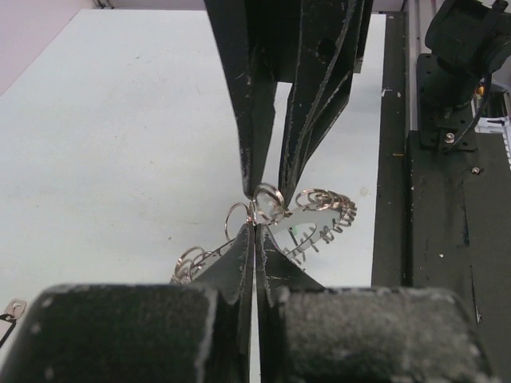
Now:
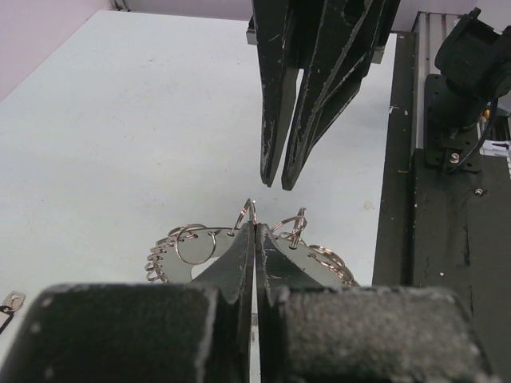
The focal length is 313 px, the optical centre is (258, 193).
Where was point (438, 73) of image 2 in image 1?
[429, 52]
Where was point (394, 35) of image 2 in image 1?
[384, 16]
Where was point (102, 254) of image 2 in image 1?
[100, 257]
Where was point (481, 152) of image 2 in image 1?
[477, 130]
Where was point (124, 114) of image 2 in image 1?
[113, 114]
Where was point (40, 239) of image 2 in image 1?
[37, 246]
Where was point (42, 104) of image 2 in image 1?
[31, 109]
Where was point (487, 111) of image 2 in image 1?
[481, 88]
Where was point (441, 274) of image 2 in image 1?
[441, 255]
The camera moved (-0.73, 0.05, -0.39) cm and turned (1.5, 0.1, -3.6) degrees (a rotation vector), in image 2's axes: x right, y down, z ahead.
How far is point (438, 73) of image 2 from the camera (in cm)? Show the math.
Same point in image 1: (429, 52)
Lens distortion: small
With the camera's turn undone = (429, 52) rotated by (-1.5, -0.1, 3.6) degrees = (435, 73)
Parallax in x = 435 - 438 = -3 px, too small to triangulate
Depth by eye ≈ 53.9 cm
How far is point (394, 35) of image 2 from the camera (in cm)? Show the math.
Same point in image 1: (384, 16)
Lens distortion: small
With the camera's turn undone = (384, 16) rotated by (-1.5, -0.1, 3.6) degrees = (392, 35)
Parallax in x = 392 - 394 = -2 px, too small to triangulate
Depth by eye ≈ 63.0 cm
